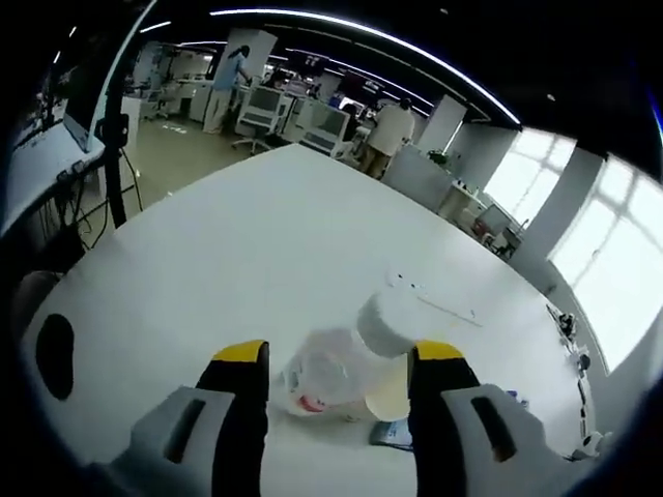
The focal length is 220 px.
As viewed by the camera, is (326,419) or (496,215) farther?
(496,215)

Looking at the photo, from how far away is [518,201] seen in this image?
2.66 m

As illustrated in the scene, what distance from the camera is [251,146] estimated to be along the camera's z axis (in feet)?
9.35

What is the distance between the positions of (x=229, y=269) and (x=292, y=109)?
3.54m

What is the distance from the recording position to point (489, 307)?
19.79 inches

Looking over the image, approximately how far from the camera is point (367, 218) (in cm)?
57.1

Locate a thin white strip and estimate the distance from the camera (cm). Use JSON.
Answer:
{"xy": [440, 300], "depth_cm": 42.6}

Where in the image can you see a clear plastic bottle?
[329, 363]

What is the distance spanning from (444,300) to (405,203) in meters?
0.49

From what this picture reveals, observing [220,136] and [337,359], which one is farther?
[220,136]

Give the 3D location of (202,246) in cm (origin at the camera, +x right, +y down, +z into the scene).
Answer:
(-20.3, 0.2, 28.1)

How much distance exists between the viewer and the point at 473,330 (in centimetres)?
39.2

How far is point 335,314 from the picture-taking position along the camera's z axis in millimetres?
298

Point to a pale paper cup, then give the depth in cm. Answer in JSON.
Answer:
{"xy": [392, 398], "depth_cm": 15.0}

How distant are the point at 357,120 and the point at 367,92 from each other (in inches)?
23.66

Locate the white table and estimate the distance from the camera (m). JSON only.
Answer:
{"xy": [238, 260], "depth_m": 0.296}

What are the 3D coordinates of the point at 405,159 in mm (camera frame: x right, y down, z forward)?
(479, -615, 1430)

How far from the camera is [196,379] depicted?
153 millimetres

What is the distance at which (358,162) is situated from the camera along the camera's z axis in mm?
2746

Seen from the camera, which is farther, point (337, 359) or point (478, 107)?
point (478, 107)

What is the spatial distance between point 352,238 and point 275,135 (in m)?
3.37
